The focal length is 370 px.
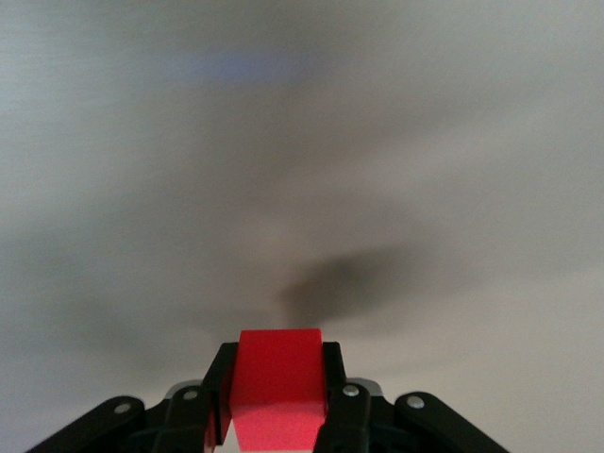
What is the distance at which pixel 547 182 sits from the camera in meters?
0.14

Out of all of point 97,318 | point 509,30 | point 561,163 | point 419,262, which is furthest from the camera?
point 97,318

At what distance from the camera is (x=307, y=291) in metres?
0.18

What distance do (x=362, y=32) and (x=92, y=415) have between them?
0.14 meters

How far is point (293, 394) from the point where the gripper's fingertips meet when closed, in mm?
35

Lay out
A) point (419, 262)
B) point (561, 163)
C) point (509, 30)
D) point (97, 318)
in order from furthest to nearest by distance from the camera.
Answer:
point (97, 318), point (419, 262), point (561, 163), point (509, 30)

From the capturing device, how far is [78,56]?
0.382 feet

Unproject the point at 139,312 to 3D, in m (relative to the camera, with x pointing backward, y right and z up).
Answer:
(-0.189, -0.086, -0.044)

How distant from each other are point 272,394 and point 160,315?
89 mm

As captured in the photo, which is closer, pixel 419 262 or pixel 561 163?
pixel 561 163

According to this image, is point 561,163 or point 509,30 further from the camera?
point 561,163

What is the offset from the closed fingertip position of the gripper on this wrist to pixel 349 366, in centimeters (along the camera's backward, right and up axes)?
(-4.6, 3.7, -2.0)

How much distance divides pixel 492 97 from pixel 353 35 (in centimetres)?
5.0

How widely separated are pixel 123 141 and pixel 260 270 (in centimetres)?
7.8

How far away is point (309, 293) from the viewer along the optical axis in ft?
0.58

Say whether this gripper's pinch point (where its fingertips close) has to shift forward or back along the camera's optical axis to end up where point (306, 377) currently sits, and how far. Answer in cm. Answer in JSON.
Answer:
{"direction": "back", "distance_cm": 2.9}

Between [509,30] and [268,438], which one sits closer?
[509,30]

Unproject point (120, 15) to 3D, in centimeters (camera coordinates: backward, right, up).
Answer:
(-10.9, -5.6, 6.4)

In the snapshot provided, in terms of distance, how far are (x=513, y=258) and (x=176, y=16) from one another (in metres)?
0.16

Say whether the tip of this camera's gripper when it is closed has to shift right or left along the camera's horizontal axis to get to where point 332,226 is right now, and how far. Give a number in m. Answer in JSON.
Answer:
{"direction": "right", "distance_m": 0.023}

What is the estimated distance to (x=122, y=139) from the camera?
0.436ft

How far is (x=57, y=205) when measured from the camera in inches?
5.95

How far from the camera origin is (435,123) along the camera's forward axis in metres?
0.12

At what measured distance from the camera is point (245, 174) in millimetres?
139

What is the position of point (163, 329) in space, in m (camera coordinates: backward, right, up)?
(-0.197, -0.076, -0.055)

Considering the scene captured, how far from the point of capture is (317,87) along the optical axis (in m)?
0.12

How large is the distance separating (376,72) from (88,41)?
9.1 centimetres
